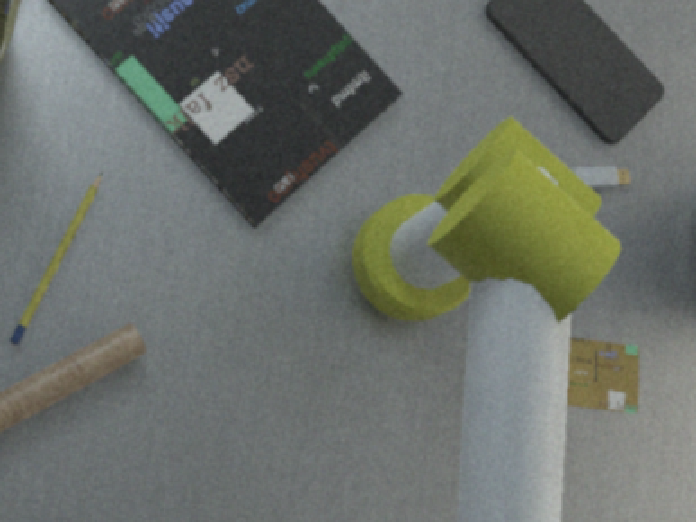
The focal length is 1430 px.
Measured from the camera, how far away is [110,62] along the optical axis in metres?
1.058

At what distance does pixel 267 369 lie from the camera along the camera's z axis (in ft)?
3.465

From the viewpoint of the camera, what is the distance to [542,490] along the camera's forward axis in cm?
76.7

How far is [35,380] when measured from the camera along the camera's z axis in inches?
38.53

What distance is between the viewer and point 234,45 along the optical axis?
1.092m

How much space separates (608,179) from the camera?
1.168 meters

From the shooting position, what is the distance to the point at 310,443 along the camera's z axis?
1055 mm

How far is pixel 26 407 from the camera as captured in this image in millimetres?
973

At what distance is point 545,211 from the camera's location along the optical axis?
0.770 m
